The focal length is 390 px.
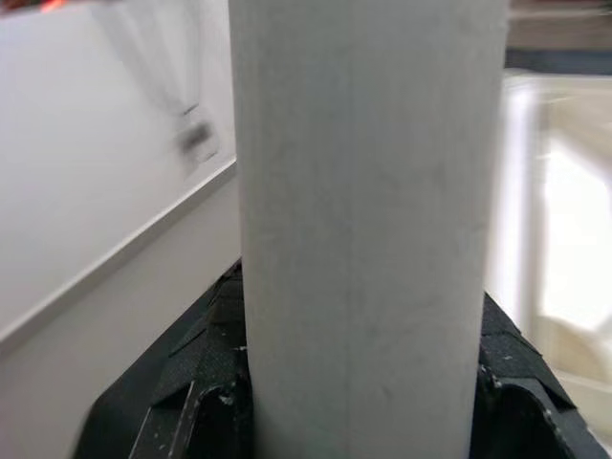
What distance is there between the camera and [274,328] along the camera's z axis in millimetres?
57

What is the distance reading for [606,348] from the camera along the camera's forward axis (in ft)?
0.68

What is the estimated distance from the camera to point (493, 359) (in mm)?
63

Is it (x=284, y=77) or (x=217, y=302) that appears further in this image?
(x=217, y=302)

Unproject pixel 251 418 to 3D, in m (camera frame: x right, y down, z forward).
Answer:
(-0.009, 0.031, 0.062)

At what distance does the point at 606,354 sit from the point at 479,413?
7.86 inches

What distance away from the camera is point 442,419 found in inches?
2.29

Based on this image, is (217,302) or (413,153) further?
(217,302)

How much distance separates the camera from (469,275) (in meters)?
0.06

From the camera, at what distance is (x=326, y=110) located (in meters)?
0.05

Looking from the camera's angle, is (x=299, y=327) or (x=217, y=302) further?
(x=217, y=302)

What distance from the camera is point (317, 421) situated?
57 mm

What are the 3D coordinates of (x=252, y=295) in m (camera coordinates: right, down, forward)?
(-0.008, 0.011, 0.059)

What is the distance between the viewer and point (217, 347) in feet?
0.21

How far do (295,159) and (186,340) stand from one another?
4.0 cm

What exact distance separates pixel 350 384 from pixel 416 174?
0.03 m

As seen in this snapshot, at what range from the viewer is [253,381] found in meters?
0.06

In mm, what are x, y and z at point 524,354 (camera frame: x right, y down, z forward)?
(37, 22, 65)

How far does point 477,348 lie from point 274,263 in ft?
0.12
